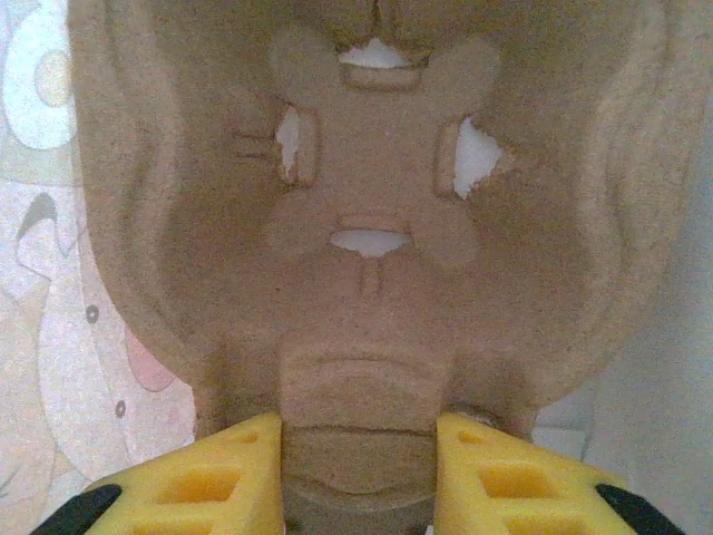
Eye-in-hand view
How far into the scene is the surface at (333, 378), counting from the camera?
A: 0.084 meters
B: 0.177 meters
C: 0.371 meters
D: 0.778 meters

A

How far back from the lens is the surface at (212, 38)?
A: 0.084 meters
B: 0.054 meters
C: 0.206 meters
D: 0.132 meters

A

Taking depth into account, what's the distance between the surface at (527, 370) and the surface at (616, 444)?
A: 0.076 meters
B: 0.119 meters
C: 0.031 meters
D: 0.049 meters

A

Work out how far the surface at (616, 444) is from the camera's viewpoint.
A: 0.136 meters
B: 0.072 meters

A

